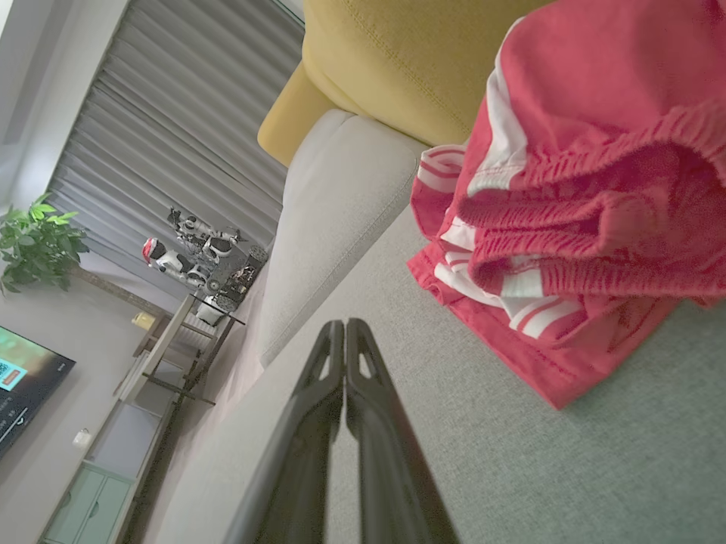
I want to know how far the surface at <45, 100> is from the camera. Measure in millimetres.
3184
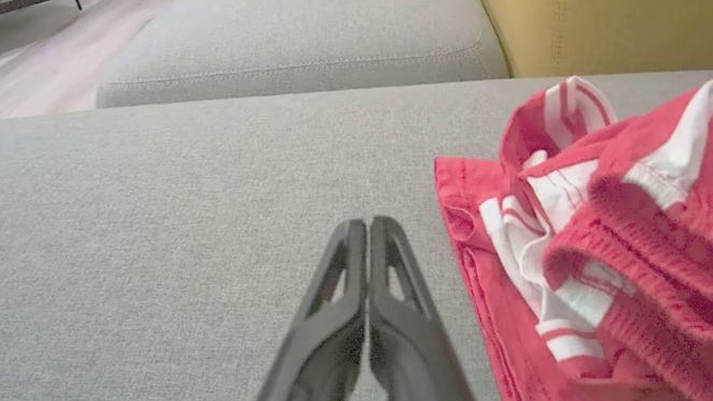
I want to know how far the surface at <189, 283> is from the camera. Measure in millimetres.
289
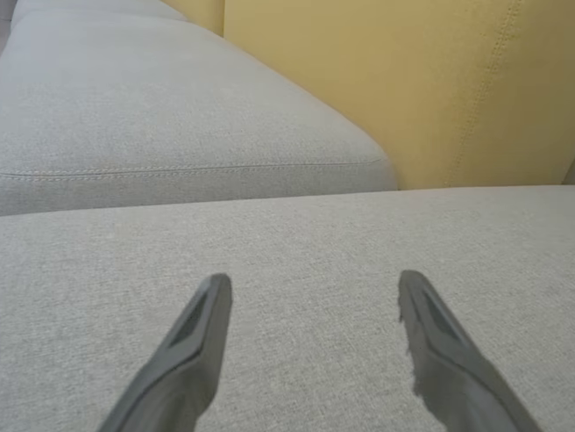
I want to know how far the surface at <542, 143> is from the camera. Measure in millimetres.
645
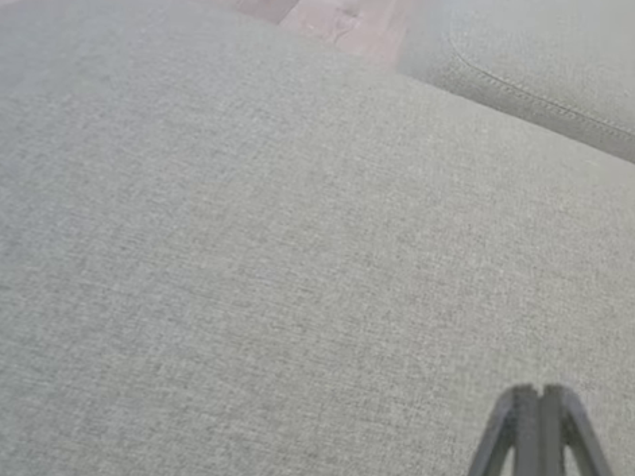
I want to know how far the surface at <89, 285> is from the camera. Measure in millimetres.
256
